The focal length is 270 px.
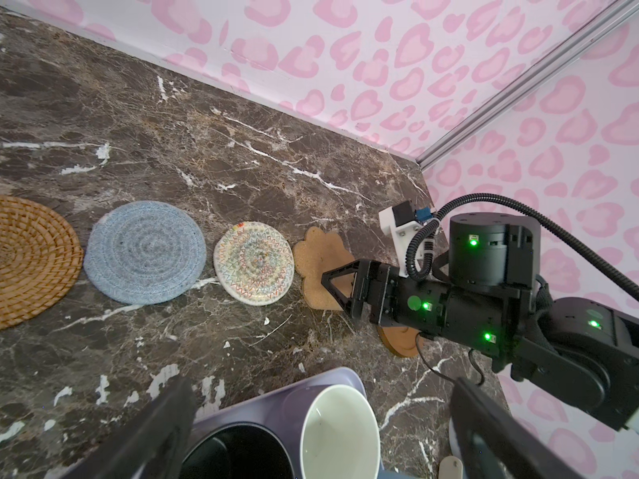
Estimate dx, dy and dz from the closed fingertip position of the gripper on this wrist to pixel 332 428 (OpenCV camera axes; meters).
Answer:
(0.015, 0.142, 0.199)

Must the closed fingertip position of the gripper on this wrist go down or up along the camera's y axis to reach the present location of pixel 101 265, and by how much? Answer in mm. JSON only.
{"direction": "up", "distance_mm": 28}

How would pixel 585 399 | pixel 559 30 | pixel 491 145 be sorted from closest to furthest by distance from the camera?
pixel 585 399 → pixel 559 30 → pixel 491 145

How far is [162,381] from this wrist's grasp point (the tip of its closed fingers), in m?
0.222

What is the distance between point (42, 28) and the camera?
308mm

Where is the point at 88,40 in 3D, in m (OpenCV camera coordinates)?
(-0.287, -0.232, 0.334)

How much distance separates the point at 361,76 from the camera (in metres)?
0.514

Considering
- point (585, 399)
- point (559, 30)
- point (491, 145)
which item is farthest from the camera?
point (491, 145)

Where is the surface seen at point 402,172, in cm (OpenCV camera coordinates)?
(20.8, -15.7, 67.4)

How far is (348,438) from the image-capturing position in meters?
0.272

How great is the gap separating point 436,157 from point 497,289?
2.003 feet

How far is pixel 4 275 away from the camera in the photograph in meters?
0.212

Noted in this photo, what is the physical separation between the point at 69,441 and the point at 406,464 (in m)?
0.373

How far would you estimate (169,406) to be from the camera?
79 mm

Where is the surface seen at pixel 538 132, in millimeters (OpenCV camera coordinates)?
(486, -222, 595)

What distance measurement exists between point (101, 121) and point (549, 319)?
0.484m

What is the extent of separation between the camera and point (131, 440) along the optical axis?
6.6 centimetres

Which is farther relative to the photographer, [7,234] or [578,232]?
[578,232]

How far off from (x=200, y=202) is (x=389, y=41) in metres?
0.410

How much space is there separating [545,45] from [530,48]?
1.28 inches

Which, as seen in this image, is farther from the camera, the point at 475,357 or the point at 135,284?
the point at 475,357

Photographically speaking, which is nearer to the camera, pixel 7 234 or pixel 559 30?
pixel 7 234

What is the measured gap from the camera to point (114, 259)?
0.844 ft

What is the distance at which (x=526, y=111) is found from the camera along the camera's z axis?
24.07 inches

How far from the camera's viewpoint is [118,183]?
291 millimetres

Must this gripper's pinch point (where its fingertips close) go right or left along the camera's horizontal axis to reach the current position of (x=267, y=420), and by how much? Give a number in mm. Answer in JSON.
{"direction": "left", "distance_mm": 52}

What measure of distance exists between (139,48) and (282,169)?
0.827 ft
